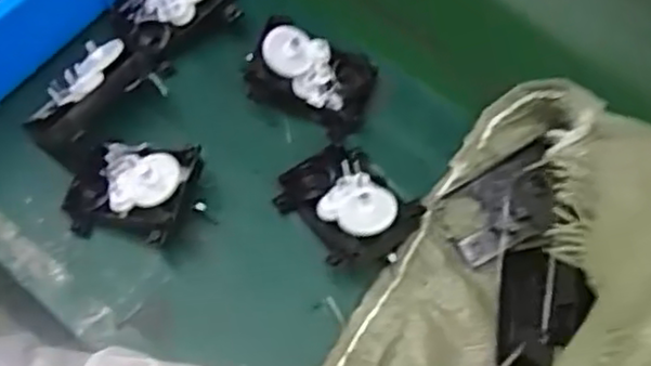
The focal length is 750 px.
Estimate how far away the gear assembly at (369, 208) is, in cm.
56.5
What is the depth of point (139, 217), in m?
0.545
